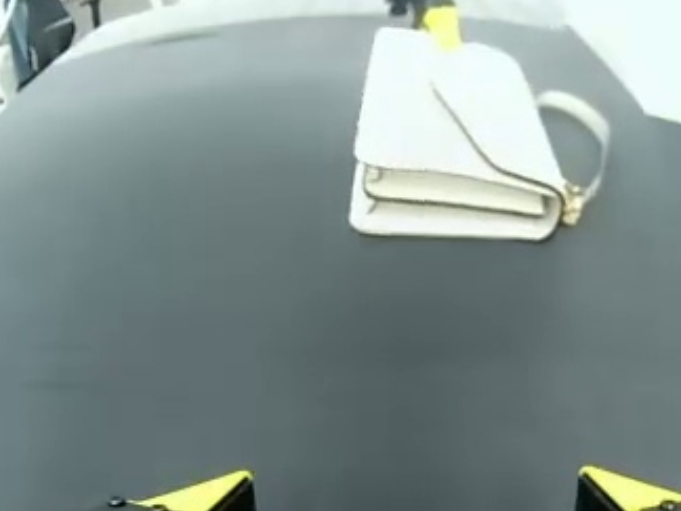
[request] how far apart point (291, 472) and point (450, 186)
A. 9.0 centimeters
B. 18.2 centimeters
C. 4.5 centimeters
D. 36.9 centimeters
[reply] B
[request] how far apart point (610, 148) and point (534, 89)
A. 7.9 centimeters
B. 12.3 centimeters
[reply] B
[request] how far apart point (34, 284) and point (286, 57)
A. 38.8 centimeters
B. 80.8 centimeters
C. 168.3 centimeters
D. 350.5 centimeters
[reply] A
